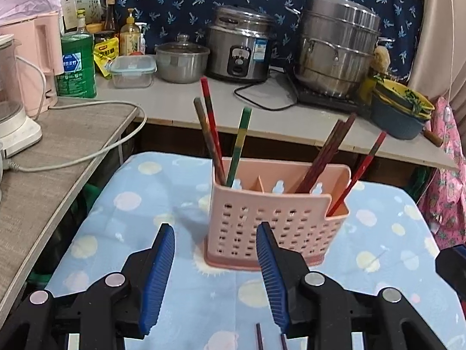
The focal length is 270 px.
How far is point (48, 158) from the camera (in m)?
0.412
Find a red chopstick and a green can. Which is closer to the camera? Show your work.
Red chopstick: at (205, 81), depth ~ 28.1 cm
Green can: at (78, 83), depth ~ 63.2 cm
Comparison: 28.1 < 63.2
Closer to the camera: red chopstick
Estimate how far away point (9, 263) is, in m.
0.235
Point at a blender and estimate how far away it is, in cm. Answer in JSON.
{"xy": [13, 124], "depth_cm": 42.0}
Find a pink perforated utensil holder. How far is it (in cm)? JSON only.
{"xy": [298, 219], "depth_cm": 30.0}
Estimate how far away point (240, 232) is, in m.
0.318
